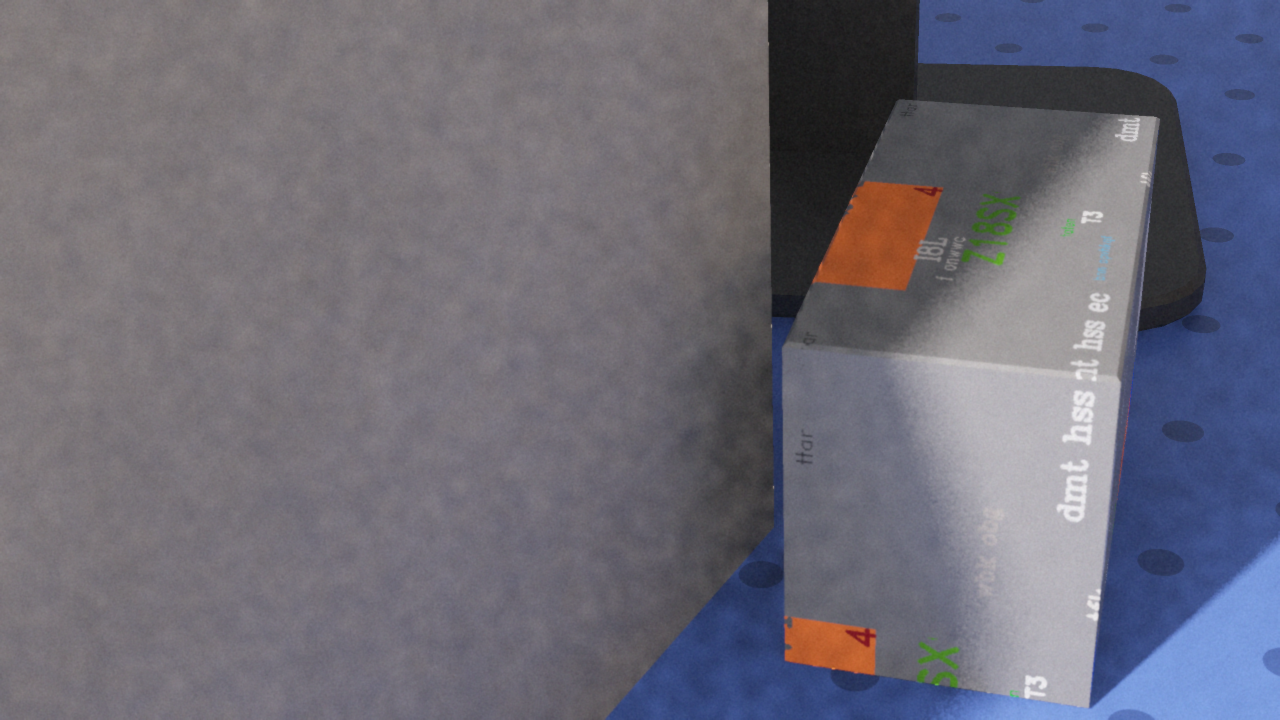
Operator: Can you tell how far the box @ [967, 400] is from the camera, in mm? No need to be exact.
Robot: 331
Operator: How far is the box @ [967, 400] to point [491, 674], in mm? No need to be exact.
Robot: 98
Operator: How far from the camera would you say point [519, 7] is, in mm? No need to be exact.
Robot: 281
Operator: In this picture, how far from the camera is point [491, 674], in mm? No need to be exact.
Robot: 319
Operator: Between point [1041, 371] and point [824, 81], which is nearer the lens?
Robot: point [1041, 371]
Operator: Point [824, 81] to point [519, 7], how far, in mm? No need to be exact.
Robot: 289
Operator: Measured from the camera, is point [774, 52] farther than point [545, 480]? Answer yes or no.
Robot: Yes
